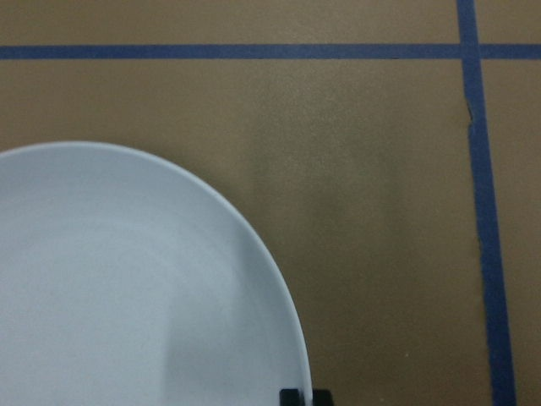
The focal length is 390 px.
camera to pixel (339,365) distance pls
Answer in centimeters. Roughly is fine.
18cm
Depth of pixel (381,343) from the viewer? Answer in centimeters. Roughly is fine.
18cm
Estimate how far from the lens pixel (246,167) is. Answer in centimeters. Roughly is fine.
21cm
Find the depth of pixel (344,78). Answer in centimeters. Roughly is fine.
22cm
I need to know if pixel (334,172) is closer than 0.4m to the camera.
yes
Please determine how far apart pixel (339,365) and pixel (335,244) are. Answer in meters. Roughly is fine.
0.05m
